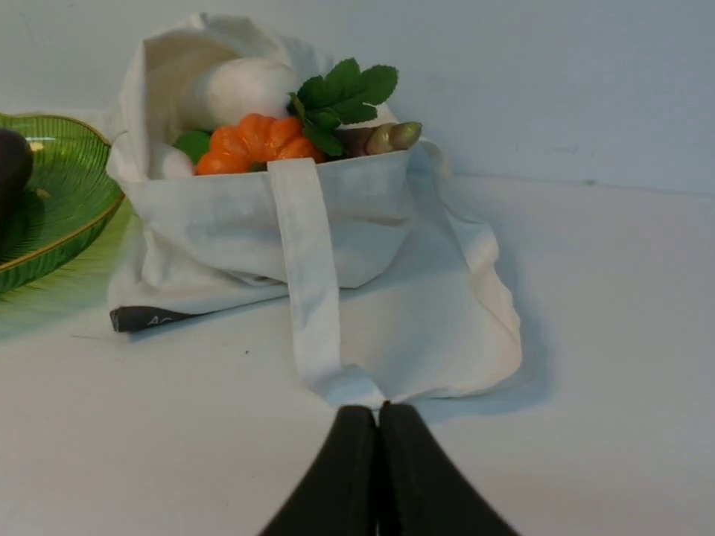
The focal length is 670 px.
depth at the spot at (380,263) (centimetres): 42.0
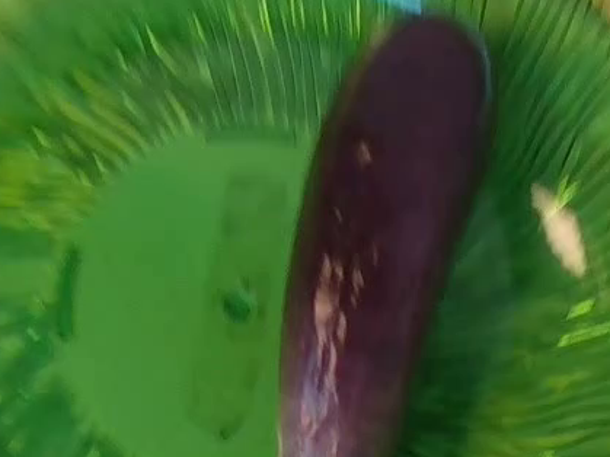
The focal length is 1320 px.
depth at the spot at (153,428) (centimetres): 33.8
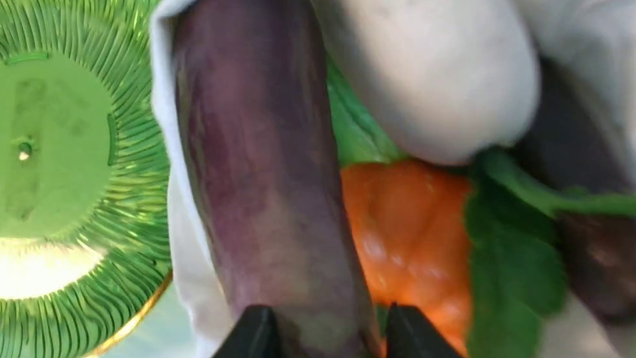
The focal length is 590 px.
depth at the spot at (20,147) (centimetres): 28.9
